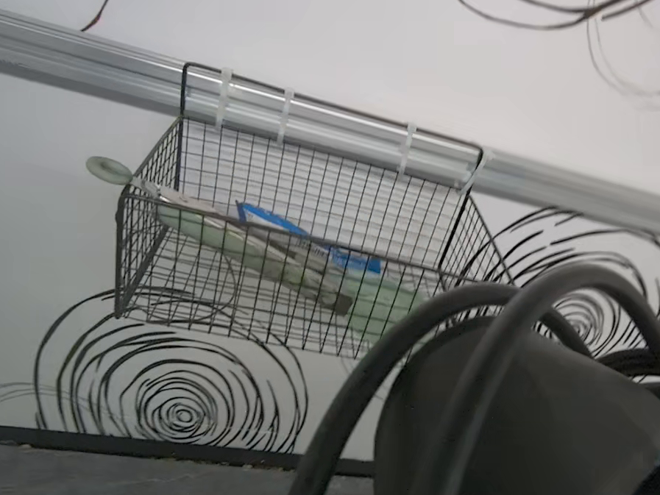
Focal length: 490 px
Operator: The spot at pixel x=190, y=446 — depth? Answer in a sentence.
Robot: The range from the camera to the spot at pixel x=190, y=446 is 65.9 centimetres.
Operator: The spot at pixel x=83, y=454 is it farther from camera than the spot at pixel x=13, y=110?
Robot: Yep
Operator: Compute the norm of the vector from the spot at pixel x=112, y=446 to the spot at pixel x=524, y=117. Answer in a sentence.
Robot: The vector from the spot at pixel x=112, y=446 to the spot at pixel x=524, y=117 has a length of 59.3 centimetres.
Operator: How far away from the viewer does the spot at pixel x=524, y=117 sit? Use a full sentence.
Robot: The camera's distance to the spot at pixel x=524, y=117 comes out to 46.3 centimetres.
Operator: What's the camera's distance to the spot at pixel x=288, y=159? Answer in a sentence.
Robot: The camera sees the spot at pixel x=288, y=159 at a depth of 46.7 centimetres.
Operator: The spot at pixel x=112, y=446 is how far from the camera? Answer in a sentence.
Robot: The spot at pixel x=112, y=446 appears at a camera distance of 63.3 centimetres.
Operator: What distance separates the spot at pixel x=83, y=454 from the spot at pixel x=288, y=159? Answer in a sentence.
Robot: The distance separating the spot at pixel x=83, y=454 and the spot at pixel x=288, y=159 is roughly 40.7 centimetres.
